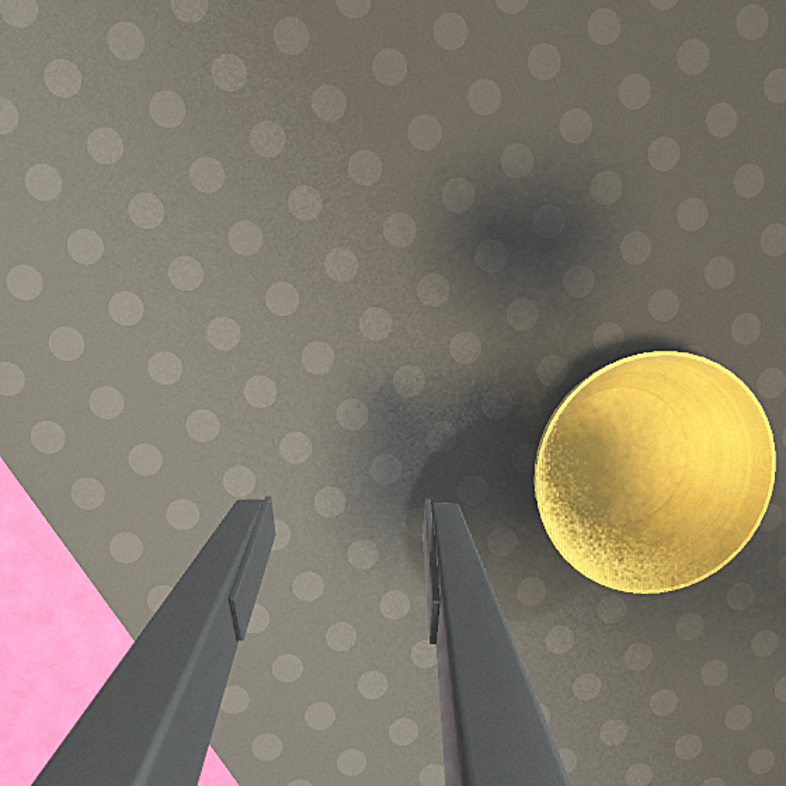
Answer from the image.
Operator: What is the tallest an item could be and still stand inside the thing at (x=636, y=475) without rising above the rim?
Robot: 3.2 centimeters.
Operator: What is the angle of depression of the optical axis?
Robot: 82°.
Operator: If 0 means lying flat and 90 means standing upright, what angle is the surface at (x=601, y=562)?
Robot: 64°.
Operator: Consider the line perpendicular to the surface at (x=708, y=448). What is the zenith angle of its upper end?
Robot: 56°.
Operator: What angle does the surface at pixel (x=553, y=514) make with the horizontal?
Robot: 62°.
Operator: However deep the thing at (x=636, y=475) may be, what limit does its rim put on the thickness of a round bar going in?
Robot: 10.1 centimeters.
